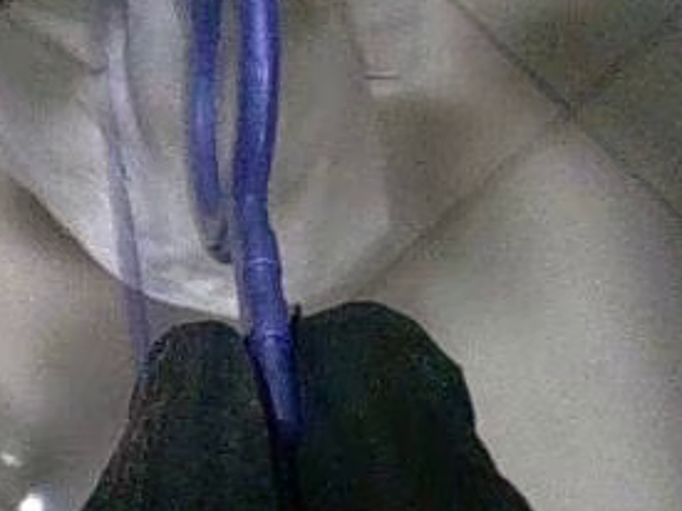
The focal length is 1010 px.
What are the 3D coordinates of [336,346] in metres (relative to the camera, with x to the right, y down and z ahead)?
(-0.001, 0.008, 0.083)

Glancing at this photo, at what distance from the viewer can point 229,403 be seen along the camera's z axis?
0.249 feet

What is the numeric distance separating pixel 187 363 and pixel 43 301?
721 mm

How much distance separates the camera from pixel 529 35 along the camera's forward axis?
93.7 centimetres

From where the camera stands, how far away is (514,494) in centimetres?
7.3

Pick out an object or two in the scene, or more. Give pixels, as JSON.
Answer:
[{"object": "purple hanger", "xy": [249, 88]}]

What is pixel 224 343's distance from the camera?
8.4 centimetres

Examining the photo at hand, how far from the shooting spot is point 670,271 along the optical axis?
2.965 feet

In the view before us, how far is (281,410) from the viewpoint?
3.16 inches

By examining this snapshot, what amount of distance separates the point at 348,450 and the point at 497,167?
0.841 m

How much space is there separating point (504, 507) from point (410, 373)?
1.3 centimetres

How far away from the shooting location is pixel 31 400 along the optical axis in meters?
0.743

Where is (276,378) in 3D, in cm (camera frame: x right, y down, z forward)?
(-0.6, 1.0, 8.3)

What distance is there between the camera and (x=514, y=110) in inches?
36.05
